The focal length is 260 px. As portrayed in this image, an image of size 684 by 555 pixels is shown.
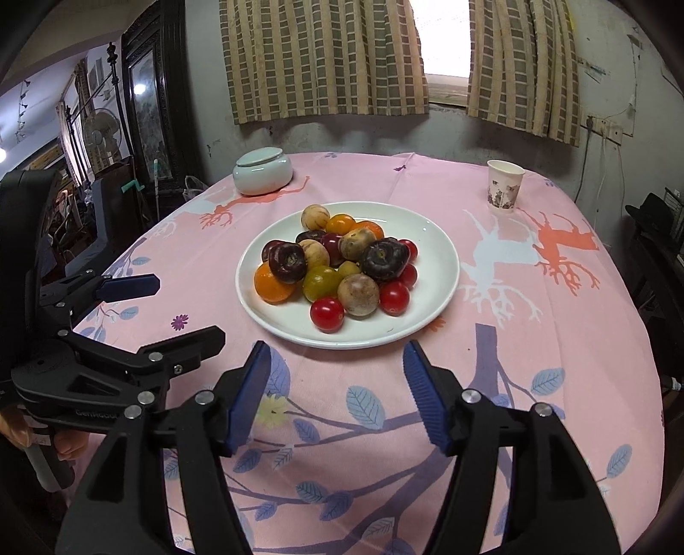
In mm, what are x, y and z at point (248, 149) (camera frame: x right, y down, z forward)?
(-495, -711, 1260)

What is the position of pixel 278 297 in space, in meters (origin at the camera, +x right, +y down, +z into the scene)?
(-0.063, 0.020, 0.272)

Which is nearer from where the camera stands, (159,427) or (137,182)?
(159,427)

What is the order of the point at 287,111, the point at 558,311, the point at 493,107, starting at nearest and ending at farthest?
the point at 558,311
the point at 493,107
the point at 287,111

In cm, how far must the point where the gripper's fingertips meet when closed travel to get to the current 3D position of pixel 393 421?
10.4

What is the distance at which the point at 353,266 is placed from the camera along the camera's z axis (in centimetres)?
28.0

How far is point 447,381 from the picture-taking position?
0.279 ft

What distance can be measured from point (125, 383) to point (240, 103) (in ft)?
4.483

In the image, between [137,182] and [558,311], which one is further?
[137,182]

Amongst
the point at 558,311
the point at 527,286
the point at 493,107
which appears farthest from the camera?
the point at 493,107

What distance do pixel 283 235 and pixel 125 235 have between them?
6.131 feet

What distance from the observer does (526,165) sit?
81.7 centimetres

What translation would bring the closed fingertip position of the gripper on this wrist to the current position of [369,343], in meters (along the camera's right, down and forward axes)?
(0.023, 0.014, 0.074)

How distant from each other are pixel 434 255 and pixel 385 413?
0.649 feet

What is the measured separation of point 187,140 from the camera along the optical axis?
1.196 meters

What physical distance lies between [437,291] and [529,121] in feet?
2.762

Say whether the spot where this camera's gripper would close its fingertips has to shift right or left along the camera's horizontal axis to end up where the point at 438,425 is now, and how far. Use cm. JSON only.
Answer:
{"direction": "right", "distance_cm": 3.2}

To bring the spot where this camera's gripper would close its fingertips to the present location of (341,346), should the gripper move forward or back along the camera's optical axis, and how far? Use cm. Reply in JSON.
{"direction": "forward", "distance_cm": 7.4}

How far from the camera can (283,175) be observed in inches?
21.10

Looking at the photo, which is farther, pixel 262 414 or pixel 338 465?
pixel 262 414

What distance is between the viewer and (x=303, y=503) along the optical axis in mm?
138

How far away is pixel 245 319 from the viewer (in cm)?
28.2

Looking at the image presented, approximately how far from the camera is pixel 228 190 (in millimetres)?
589

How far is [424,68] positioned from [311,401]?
1.181 m

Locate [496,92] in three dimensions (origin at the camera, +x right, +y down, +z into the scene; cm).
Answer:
(55.5, -66.0, 62.3)

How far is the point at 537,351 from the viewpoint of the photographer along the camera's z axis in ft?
0.659

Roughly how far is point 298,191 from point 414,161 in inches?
11.72
